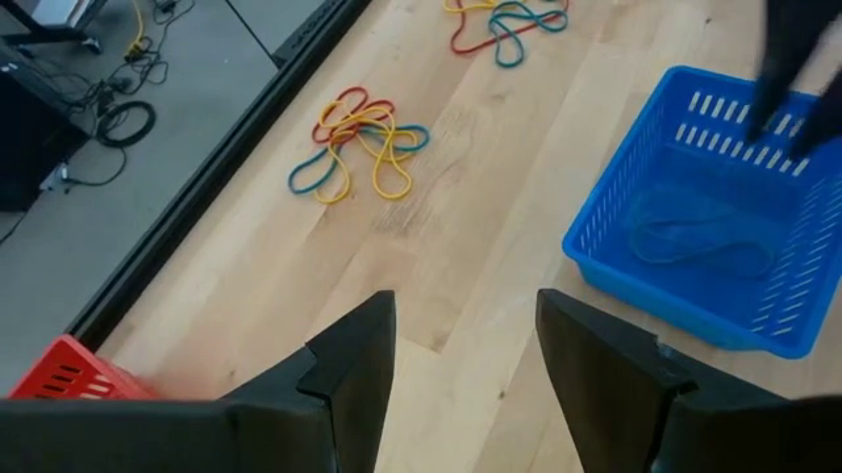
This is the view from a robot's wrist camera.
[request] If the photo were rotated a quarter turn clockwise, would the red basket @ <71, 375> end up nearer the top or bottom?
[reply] top
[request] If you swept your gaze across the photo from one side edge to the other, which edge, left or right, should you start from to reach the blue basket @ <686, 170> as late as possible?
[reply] left
